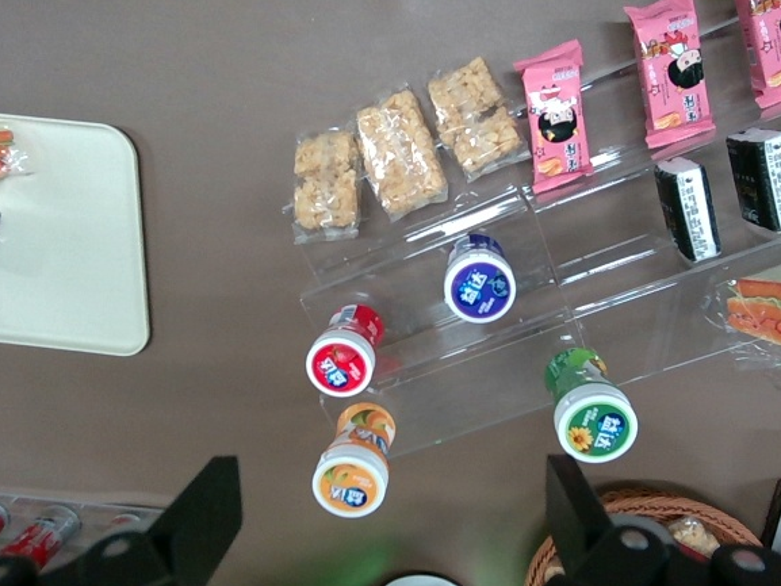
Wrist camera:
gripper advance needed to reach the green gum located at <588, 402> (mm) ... 194
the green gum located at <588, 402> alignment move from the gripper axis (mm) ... right by 115, then down by 55
